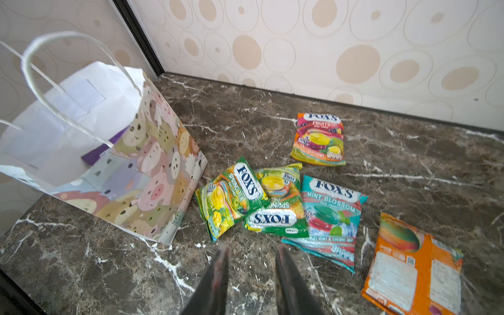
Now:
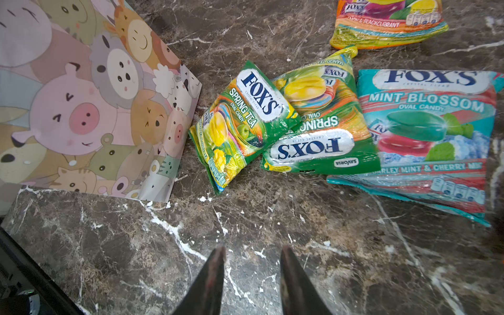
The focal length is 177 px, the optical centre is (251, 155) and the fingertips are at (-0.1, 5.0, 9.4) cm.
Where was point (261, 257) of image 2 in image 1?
[236, 291]
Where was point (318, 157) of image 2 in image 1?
[277, 225]
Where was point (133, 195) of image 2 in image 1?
[155, 238]
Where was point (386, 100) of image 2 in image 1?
[314, 197]
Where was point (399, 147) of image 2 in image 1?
[318, 225]
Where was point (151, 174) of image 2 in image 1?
[169, 223]
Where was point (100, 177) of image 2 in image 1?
[147, 224]
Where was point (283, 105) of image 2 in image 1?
[260, 191]
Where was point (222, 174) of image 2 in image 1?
[217, 229]
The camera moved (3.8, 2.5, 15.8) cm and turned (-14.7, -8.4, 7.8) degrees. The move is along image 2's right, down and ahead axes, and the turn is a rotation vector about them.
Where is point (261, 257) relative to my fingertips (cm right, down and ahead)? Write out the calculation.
Match in image 1: (236, 291)
Lens distortion: small, but non-square pixels can throw off triangulation
Estimated depth ≈ 22.1 cm
Right of the camera ≈ 1.2 cm
Down from the camera ≈ 12.0 cm
Offset = (right, down, depth) - fingertips = (1.2, 12.0, 22.1) - (-0.1, 5.0, 9.4) = (1.3, 7.0, 12.7) cm
Between the fingers? no
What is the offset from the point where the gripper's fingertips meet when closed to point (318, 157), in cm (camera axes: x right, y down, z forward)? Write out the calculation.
Match in image 1: (277, 225)
Lens distortion: small, but non-square pixels can throw off triangulation
Estimated depth ≈ 20.4 cm
Right of the camera = (x - centre x) · depth / focal length = (318 - 251) · 20.4 / 177 = 7.7 cm
Down from the camera = (y - centre y) · depth / focal length = (157 - 155) · 20.4 / 177 = 0.2 cm
Offset = (right, down, depth) - fingertips = (7.7, 0.2, 20.4) - (-0.1, 5.0, 9.4) = (7.8, -4.8, 11.0) cm
Between the fingers? no
